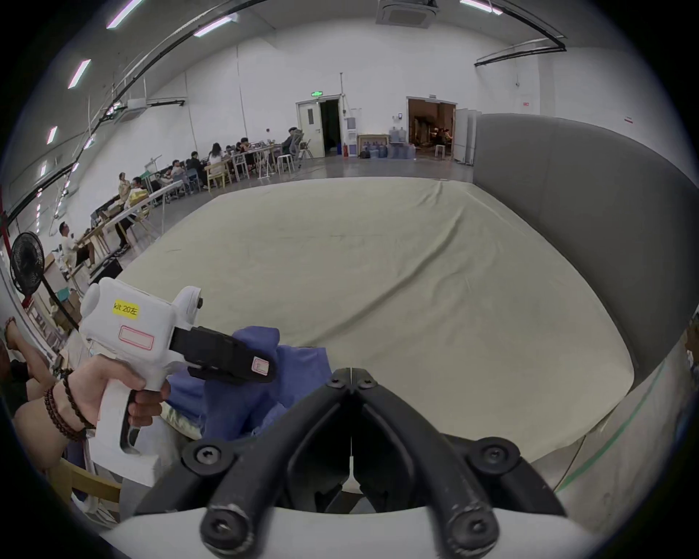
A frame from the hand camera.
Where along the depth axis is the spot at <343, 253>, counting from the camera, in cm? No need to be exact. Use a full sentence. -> The depth of the spot at <343, 253> is 56cm.
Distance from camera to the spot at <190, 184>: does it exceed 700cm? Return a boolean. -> false
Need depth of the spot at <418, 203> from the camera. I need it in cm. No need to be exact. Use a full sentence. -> The z-distance from the camera to the spot at <418, 203> is 86cm.
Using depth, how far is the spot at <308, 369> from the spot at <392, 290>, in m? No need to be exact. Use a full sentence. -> The 3D distance between the spot at <308, 369> and the spot at <392, 290> comes to 0.24m.
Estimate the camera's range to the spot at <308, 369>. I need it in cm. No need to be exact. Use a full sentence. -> Looking through the camera, the spot at <308, 369> is about 29cm away.
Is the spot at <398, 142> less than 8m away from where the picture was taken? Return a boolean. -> true
